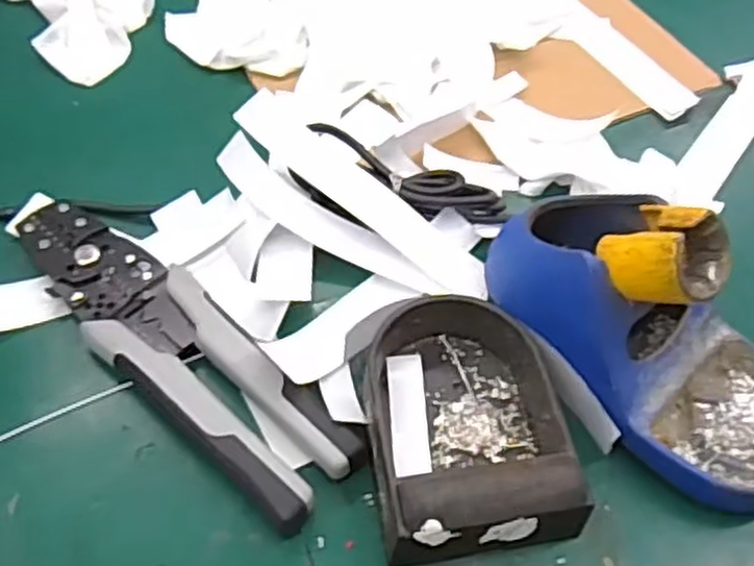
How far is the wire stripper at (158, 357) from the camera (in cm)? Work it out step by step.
Opposite edges: (13, 221), (311, 511)
True span ≈ 18.2 cm
Span in the image = √((311 - 13)² + (511 - 221)²) = 416 px
Focal length ≈ 770 px
Depth = focal length · true span / span in the image = 770 · 18.2 / 416 = 33.7 cm
